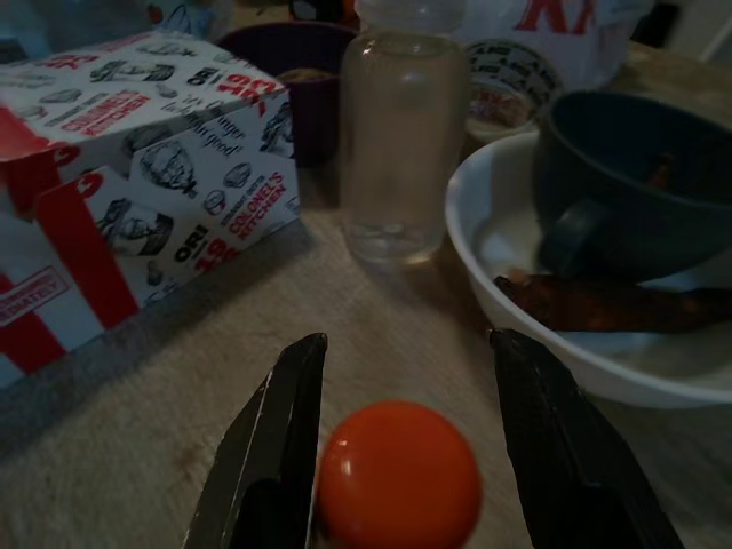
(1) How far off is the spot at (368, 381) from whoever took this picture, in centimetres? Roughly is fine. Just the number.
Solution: 21
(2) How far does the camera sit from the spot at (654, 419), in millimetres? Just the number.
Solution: 205
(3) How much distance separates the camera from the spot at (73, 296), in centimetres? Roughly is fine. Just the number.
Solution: 20
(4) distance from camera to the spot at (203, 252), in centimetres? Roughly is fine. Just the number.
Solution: 24
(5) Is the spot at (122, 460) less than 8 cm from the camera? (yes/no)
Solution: no
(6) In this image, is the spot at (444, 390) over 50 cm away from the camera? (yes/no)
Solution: no
